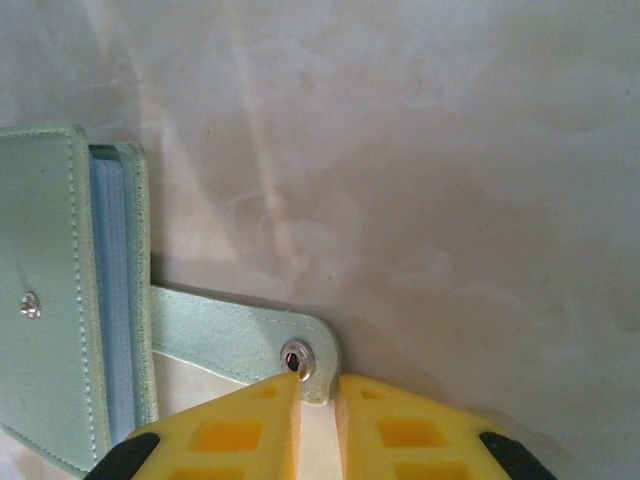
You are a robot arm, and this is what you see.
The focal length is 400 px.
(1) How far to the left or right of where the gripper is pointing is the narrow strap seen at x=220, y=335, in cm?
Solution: 2.8 centimeters to the left
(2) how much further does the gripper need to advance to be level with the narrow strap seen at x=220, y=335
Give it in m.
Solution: 0.017 meters
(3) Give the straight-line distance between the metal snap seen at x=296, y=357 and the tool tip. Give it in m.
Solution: 0.010 meters
